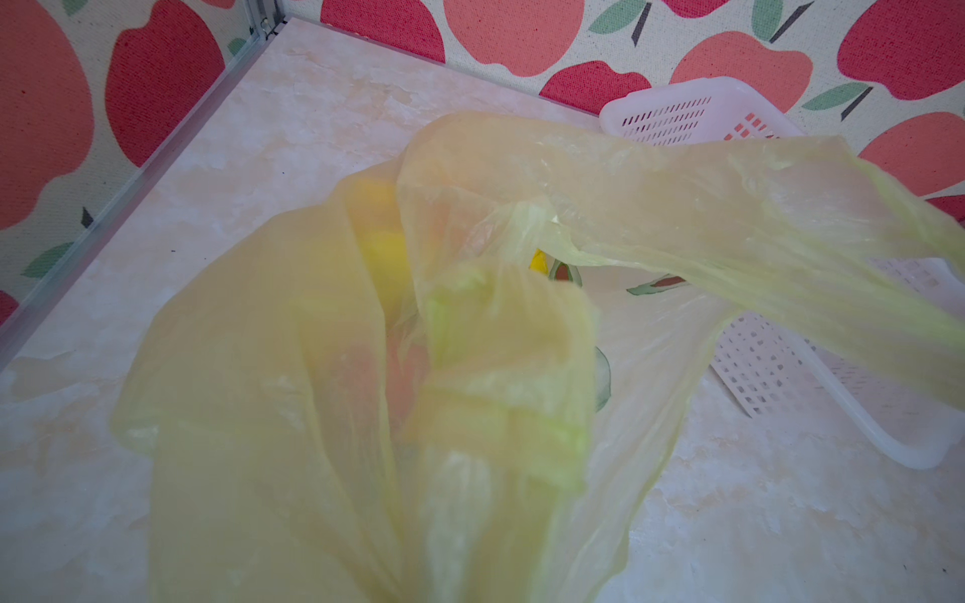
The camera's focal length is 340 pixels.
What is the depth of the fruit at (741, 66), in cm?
48.5
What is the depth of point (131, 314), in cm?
25.5
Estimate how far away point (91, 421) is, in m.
0.221
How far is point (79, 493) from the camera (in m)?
0.205
